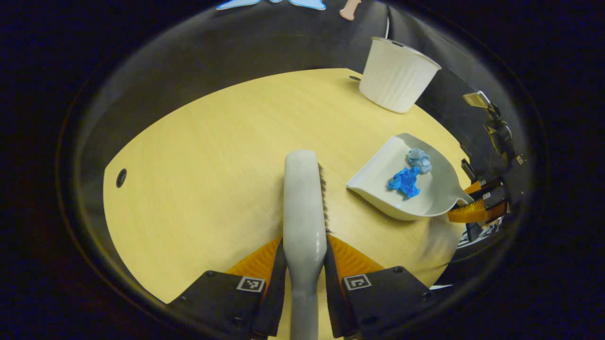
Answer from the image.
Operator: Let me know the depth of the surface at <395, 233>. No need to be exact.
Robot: approx. 0.21 metres
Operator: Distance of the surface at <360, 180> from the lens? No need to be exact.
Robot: approx. 0.26 metres
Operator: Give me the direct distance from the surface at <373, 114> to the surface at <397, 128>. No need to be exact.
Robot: approx. 0.09 metres
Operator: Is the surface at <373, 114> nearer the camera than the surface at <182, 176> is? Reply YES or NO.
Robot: NO
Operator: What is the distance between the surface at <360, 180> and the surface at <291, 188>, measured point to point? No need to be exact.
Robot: approx. 0.16 metres
